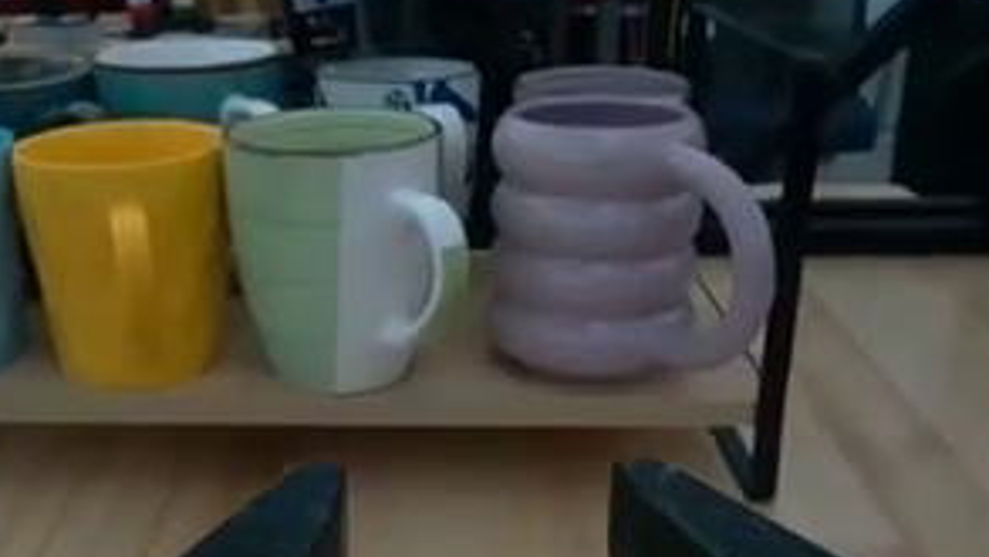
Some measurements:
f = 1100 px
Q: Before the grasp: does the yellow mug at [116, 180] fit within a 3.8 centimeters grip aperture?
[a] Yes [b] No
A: b
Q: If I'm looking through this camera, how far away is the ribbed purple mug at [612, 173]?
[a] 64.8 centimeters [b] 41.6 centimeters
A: b
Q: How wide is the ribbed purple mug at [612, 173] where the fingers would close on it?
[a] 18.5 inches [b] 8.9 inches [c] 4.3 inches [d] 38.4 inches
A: c
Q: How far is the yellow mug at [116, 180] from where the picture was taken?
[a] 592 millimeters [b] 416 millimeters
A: b
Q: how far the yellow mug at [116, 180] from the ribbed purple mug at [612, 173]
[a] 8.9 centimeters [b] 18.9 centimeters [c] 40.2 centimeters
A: b
